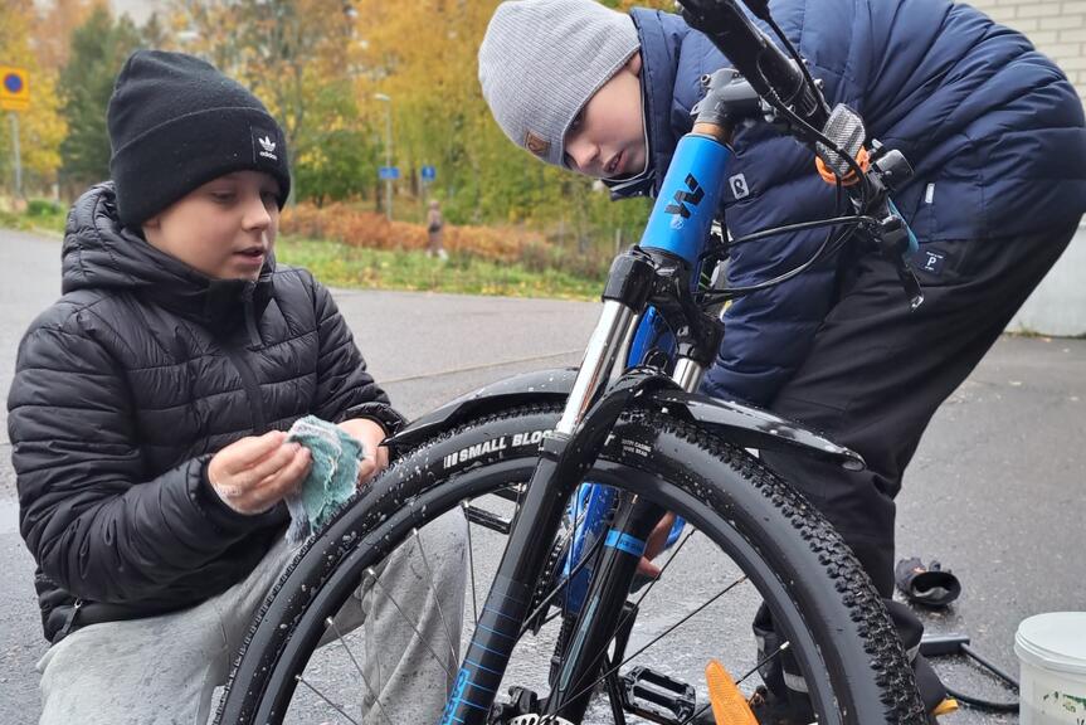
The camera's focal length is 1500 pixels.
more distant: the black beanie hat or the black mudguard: black beanie hat
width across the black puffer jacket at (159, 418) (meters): 0.45
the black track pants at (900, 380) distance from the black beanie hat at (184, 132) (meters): 0.92
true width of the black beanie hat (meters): 0.21
